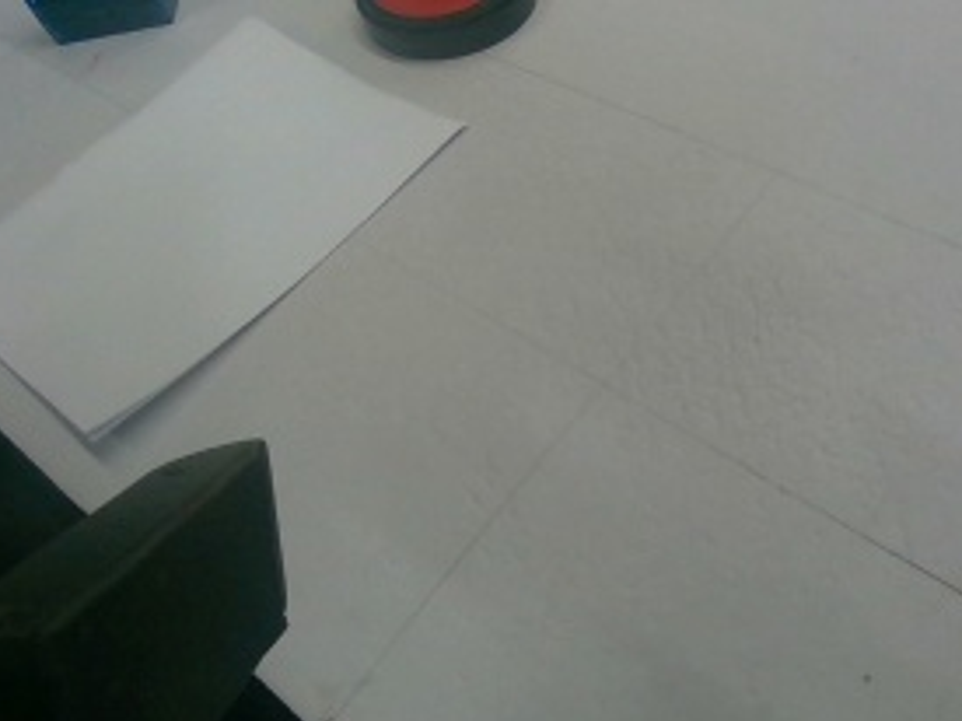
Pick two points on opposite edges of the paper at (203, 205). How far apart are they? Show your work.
Actual size ≈ 14.7 cm
Endpoints: (12, 369), (350, 81)
Size in the image = √((350 - 12)² + (369 - 81)²) = 444 px
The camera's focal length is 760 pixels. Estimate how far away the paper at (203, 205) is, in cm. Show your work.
Depth = focal length × actual size / size in the image = 760 × 14.7 / 444 = 25.2 cm
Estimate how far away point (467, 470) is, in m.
0.197
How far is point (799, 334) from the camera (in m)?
0.206
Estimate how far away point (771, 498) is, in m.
0.185
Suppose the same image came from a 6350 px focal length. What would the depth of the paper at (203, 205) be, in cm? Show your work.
Depth = focal length × actual size / size in the image = 6350 × 14.7 / 444 = 210.2 cm
